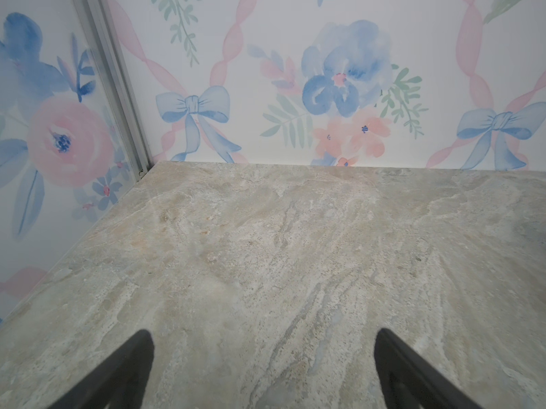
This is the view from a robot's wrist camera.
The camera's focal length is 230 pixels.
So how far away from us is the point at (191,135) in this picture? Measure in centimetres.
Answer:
43.9cm.
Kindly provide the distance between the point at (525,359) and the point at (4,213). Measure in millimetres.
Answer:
504mm.
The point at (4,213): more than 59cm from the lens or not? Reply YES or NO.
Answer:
NO.
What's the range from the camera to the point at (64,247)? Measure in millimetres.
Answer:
305mm.
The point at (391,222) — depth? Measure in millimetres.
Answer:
305mm.
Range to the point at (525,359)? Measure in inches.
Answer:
7.2in.
